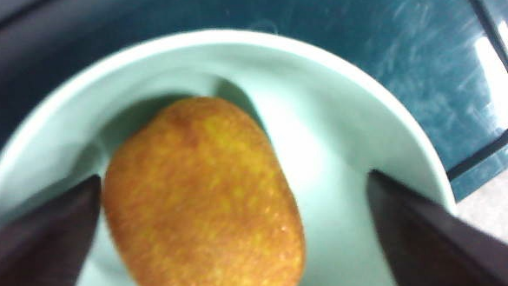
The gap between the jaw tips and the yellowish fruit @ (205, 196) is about 1.5 centimeters.
